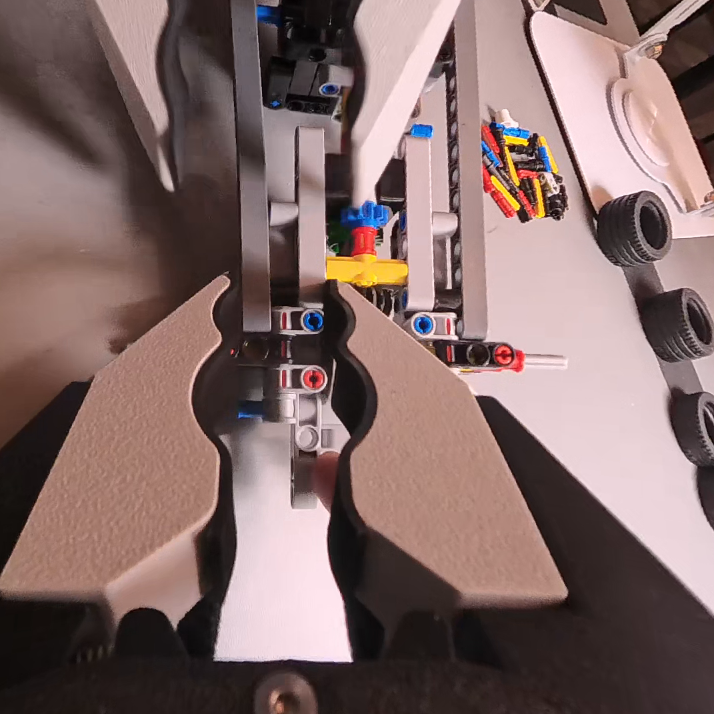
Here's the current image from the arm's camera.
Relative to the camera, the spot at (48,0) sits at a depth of 0.153 m.
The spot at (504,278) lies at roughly 0.275 m from the camera.
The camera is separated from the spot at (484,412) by 0.093 m.
